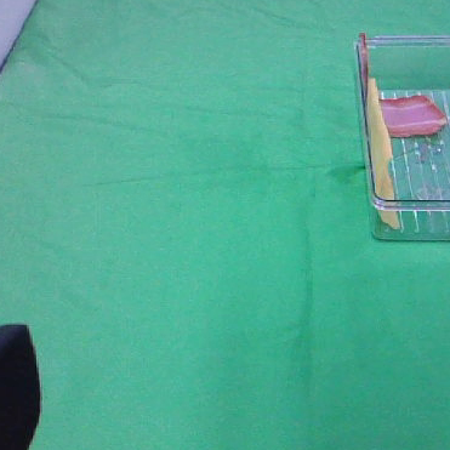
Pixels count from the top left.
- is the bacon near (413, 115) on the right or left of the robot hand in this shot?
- Right.
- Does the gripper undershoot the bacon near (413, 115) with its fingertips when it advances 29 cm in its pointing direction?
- Yes.
